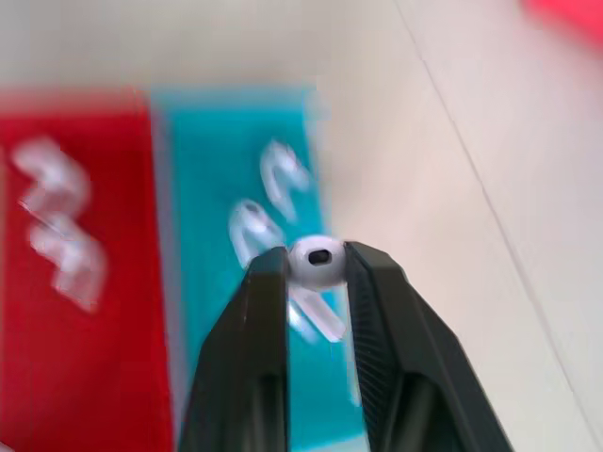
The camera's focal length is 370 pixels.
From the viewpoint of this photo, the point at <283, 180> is 19.2 centimeters away.
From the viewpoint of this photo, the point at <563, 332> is 23.6 centimeters away.
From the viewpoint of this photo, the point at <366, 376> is 7.3 centimeters away.
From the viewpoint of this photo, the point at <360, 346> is 7.8 centimeters away.
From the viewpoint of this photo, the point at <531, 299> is 23.9 centimeters away.
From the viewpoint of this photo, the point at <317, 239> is 10.1 centimeters away.
